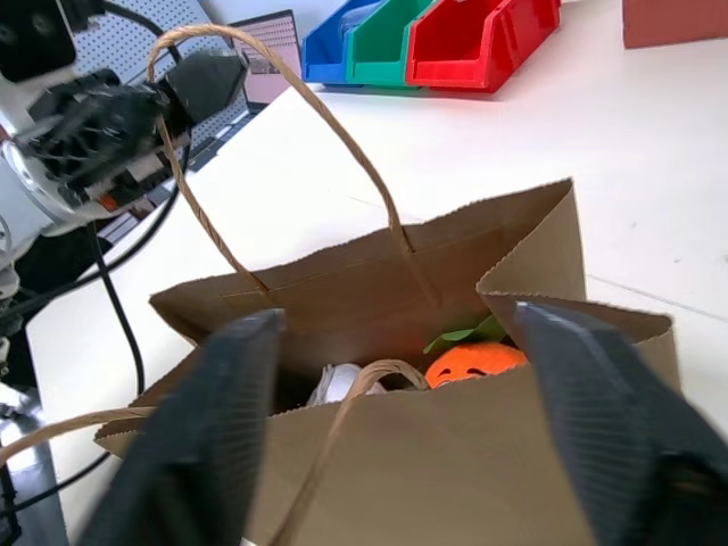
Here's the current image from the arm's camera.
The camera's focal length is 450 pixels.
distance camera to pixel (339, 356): 28 cm
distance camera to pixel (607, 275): 29 cm
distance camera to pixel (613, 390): 7 cm
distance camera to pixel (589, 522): 7 cm
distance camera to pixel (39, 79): 21 cm
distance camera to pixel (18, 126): 22 cm
